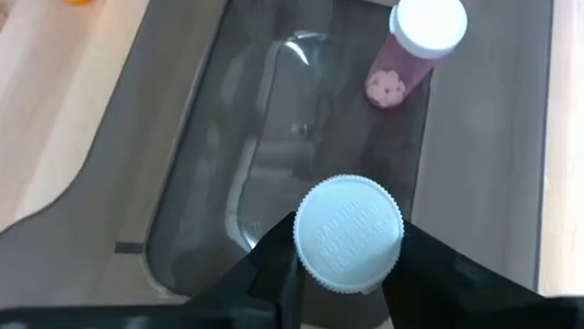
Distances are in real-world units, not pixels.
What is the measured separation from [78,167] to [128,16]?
0.281 feet

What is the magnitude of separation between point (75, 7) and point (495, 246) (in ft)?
0.837

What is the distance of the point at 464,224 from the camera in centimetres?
17.4

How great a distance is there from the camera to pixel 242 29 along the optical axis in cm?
19.9

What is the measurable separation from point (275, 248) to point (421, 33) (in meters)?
0.095

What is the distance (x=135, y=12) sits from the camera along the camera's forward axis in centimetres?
20.0

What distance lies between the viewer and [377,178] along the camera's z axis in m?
0.178

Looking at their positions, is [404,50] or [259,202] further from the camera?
[259,202]

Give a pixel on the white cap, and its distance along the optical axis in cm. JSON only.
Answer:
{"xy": [347, 211], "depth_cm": 8.7}

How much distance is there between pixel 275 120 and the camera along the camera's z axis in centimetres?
18.5

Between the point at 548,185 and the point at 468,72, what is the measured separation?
0.075 meters

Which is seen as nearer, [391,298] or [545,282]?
[391,298]

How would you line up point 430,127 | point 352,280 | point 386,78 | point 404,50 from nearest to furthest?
point 352,280 < point 404,50 < point 386,78 < point 430,127

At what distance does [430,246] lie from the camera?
0.256 feet

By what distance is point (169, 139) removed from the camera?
0.596 feet

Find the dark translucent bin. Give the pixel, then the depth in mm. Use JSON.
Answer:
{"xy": [293, 116], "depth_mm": 186}

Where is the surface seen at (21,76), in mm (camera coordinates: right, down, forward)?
(-137, -45, 189)

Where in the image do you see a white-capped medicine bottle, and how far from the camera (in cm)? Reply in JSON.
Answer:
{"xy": [347, 234], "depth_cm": 8.5}

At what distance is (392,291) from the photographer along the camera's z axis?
0.088 meters

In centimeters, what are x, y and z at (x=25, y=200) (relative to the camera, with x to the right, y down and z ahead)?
(-12.4, 1.7, 17.3)
